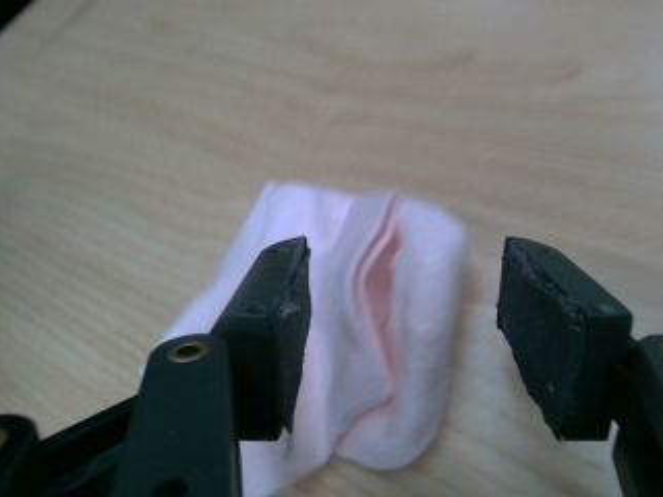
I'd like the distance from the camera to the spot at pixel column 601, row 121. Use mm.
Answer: 144 mm, roughly.
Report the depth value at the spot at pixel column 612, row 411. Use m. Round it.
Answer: Around 0.07 m.
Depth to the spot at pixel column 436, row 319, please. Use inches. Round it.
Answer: The camera is 5 in from the spot at pixel column 436, row 319.
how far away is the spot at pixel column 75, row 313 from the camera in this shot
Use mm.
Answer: Its depth is about 189 mm.
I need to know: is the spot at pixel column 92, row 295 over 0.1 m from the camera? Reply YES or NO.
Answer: YES
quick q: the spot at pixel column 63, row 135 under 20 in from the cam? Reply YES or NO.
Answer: YES
